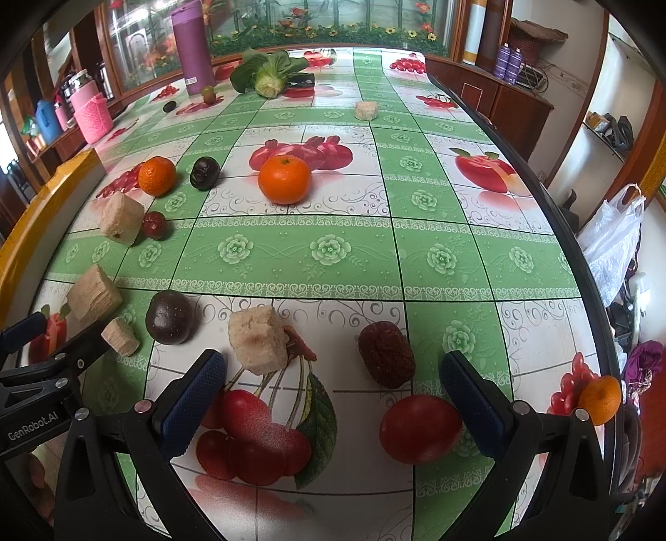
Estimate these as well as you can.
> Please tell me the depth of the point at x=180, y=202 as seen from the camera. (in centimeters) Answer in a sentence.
The point at x=180, y=202 is at a depth of 17.1 cm.
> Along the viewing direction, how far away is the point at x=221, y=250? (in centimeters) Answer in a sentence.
The distance between the lens and the point at x=221, y=250 is 14.5 cm.
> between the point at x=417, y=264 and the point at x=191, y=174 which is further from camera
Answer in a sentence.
Comparing the point at x=191, y=174 and the point at x=417, y=264, the more distant object is the point at x=191, y=174.
